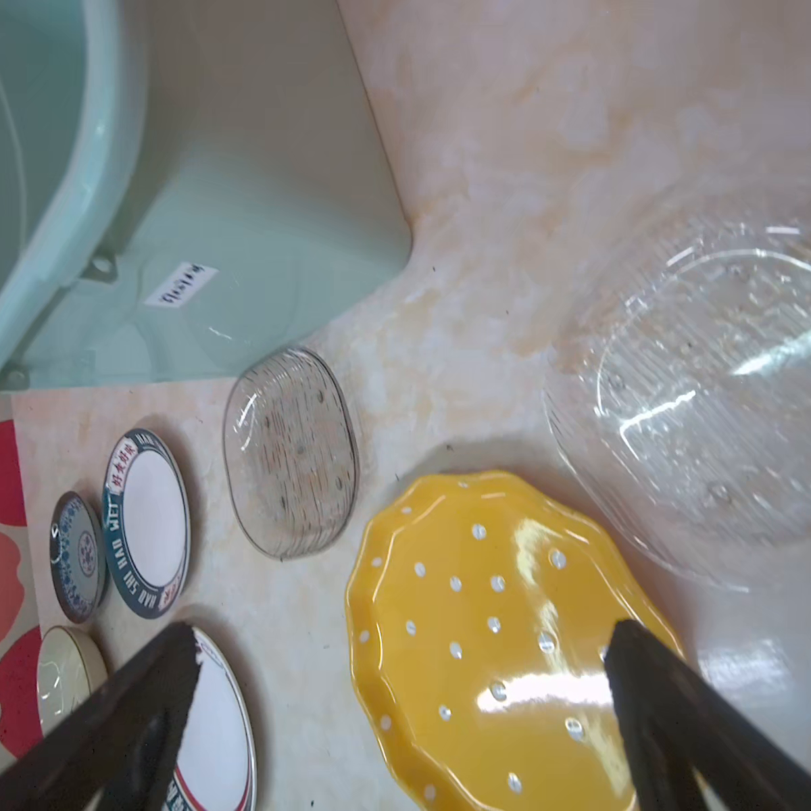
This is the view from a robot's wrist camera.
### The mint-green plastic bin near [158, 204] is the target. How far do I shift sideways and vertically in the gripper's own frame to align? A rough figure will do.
Left 3 inches and up 3 inches

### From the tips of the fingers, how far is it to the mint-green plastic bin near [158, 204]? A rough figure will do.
6 inches

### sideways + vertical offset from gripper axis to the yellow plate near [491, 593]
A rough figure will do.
Right 2 inches and down 5 inches

